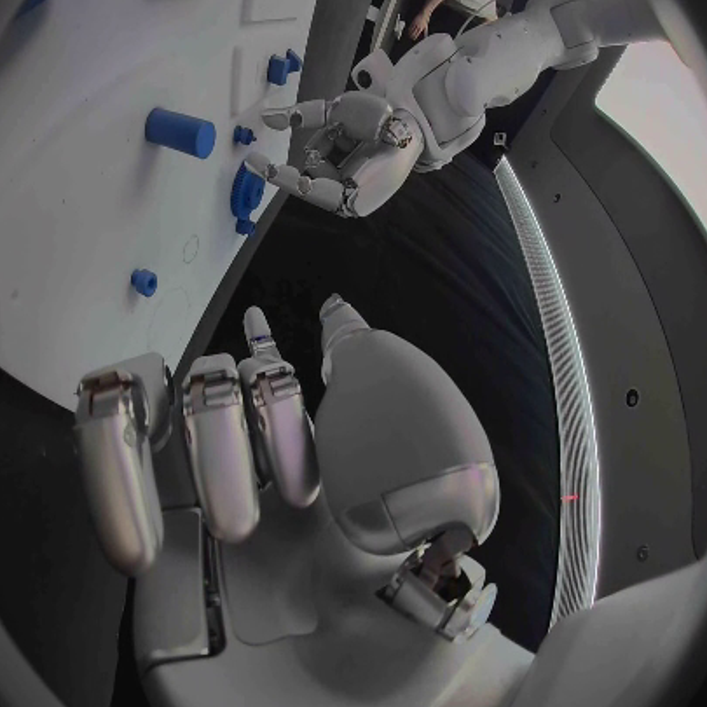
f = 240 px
Is the spot at [259, 199] or is the spot at [505, 130] the farther one from the camera?
Answer:
the spot at [505, 130]
Depth to the spot at [528, 341], please.
Answer:
around 128.6 cm
Which sits in front relative to the camera, the spot at [180, 103] or the spot at [192, 219]?
Answer:
the spot at [180, 103]
Find the depth of the spot at [493, 180].
Answer:
around 218.9 cm
How far off is the spot at [266, 124] from whoever took this picture?
Answer:
around 20.1 cm
How distant is the spot at [505, 130] from the spot at [180, 103]?
Answer:
around 396.4 cm
